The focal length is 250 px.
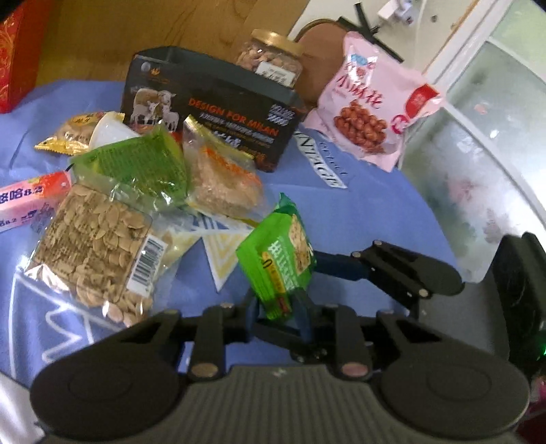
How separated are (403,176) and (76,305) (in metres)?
0.620

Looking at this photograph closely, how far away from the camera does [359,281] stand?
0.778ft

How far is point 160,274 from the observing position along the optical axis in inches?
5.67

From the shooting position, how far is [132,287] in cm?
12.0

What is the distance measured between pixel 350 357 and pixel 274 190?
0.216 meters

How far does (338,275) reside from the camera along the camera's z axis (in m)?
0.217

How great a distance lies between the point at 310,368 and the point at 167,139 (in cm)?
17.9

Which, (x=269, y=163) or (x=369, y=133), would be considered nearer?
(x=269, y=163)

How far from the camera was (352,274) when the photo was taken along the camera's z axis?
8.44 inches

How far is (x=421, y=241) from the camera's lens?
0.371 m

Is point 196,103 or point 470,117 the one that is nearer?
point 196,103

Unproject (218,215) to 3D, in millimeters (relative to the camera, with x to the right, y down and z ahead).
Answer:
(-49, -15, 201)

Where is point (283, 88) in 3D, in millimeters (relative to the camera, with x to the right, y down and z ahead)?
(6, -205, 317)

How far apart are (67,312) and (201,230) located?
0.113m

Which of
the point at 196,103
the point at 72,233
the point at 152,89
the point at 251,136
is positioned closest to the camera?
the point at 72,233

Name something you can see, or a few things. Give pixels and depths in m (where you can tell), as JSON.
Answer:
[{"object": "dark open box", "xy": [212, 113], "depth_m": 0.221}, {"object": "green cracker packet", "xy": [278, 263]}, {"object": "rice cake pack", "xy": [222, 178], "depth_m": 0.191}, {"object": "nut jar", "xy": [273, 58], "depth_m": 0.306}, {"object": "green pack", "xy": [137, 167], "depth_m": 0.150}, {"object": "pink pack", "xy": [27, 202]}]

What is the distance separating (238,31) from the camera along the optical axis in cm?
31.7

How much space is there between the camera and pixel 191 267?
0.530 feet
